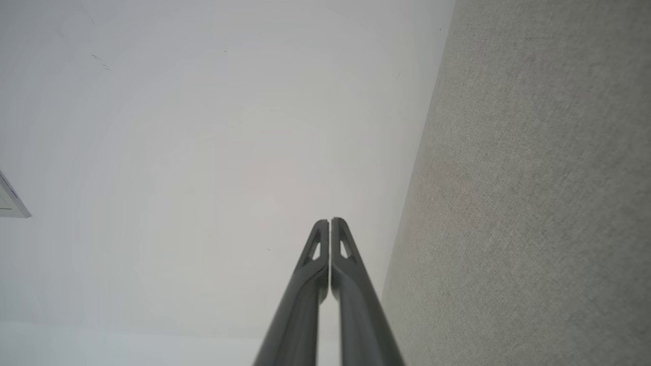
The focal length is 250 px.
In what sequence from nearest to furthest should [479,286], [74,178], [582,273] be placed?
[582,273] < [479,286] < [74,178]

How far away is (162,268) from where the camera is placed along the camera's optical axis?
0.744 m

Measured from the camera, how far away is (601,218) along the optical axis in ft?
0.403

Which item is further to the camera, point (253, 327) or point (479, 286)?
point (253, 327)

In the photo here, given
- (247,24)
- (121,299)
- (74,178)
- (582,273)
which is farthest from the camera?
(121,299)

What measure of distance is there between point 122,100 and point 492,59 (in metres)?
0.657

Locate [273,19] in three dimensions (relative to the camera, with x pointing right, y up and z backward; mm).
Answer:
(-98, 311, -485)

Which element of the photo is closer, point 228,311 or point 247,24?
point 247,24

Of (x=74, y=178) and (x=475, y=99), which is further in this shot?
(x=74, y=178)

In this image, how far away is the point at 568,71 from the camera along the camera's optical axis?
0.142m

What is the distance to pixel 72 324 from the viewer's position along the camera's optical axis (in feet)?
2.572

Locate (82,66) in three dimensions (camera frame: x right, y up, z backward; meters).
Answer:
(-0.491, 0.230, -0.489)

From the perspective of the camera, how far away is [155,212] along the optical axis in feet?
2.148

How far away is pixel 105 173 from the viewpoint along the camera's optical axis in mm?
599

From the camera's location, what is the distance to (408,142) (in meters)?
0.603

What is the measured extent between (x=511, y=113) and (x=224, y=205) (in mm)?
630

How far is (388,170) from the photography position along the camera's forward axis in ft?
2.087

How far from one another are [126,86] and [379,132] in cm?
55.2

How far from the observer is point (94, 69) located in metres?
0.494

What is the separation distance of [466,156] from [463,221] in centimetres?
6.5

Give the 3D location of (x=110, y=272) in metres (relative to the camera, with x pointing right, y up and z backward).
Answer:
(-0.649, -0.282, -0.744)

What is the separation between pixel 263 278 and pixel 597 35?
32.81 inches

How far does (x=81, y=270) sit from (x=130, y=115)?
1.728ft
